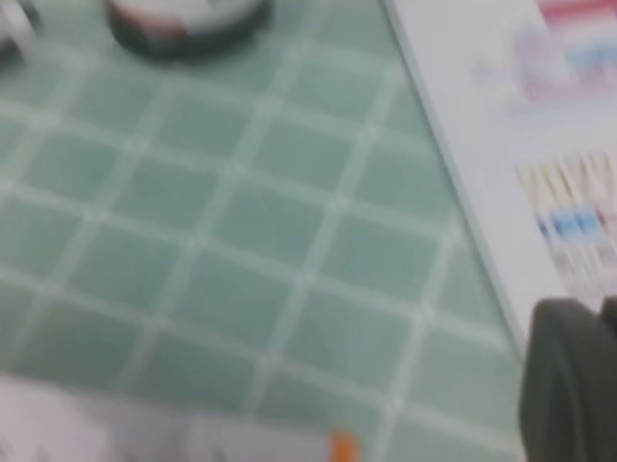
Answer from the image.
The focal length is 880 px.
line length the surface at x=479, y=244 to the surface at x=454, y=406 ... 65 mm
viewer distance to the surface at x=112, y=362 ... 327 mm
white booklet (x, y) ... x=601, y=61
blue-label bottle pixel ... not in view
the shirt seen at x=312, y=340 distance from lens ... not in view
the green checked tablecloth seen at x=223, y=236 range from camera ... 358 mm
